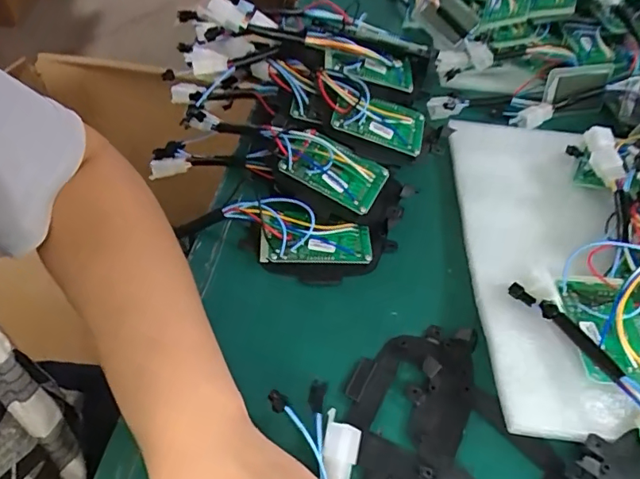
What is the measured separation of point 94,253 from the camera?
300 mm

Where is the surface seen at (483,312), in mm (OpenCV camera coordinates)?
(110, 49, 336)

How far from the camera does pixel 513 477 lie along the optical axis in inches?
11.08

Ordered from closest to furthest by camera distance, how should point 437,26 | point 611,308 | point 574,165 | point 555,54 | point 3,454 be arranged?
point 3,454 → point 611,308 → point 574,165 → point 555,54 → point 437,26

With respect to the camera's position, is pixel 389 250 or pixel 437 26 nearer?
pixel 389 250

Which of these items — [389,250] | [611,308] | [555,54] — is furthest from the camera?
[555,54]

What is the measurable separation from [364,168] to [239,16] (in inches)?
7.02

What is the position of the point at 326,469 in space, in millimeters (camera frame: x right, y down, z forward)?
(4, 121, 263)

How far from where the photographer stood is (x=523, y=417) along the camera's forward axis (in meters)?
0.274

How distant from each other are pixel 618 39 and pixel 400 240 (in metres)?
0.380

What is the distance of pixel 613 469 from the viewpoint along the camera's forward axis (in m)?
0.262

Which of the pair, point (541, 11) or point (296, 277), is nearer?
point (296, 277)

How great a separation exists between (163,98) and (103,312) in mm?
991

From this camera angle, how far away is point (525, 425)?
0.895 feet

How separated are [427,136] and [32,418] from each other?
0.356 meters

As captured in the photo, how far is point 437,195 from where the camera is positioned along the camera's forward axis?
1.303ft

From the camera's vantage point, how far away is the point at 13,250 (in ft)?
0.956

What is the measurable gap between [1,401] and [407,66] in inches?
16.20

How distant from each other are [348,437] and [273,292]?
11.7 cm

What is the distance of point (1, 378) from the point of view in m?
0.275

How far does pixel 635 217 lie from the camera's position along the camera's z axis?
0.380 m

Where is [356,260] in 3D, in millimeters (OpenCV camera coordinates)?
(27, 16, 370)

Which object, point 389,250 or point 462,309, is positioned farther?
point 389,250
